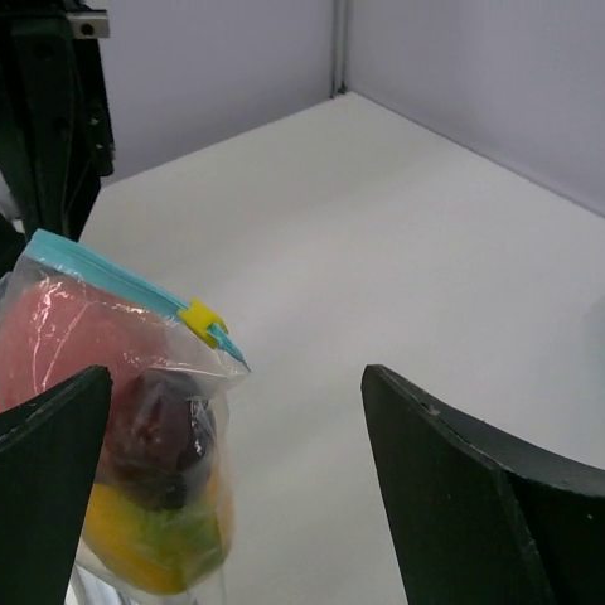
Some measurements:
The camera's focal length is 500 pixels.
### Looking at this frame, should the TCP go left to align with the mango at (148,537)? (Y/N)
Y

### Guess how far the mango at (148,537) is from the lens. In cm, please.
around 18.4 cm

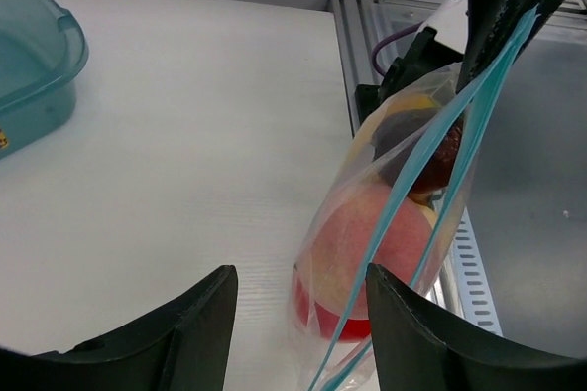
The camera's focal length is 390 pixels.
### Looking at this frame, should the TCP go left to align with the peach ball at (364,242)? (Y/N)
N

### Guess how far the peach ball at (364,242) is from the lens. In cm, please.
around 19.0 cm

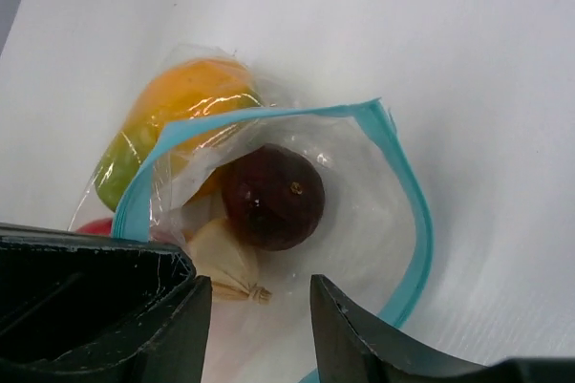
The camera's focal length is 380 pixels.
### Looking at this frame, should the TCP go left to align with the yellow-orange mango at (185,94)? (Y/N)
Y

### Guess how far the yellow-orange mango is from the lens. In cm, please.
around 18.7 cm

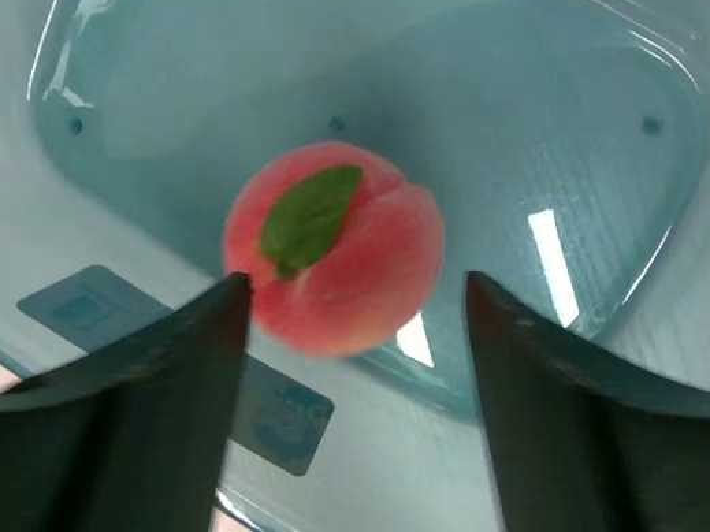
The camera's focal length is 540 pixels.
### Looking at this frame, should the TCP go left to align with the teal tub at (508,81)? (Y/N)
N

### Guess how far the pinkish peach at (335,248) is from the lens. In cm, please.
around 15.6 cm

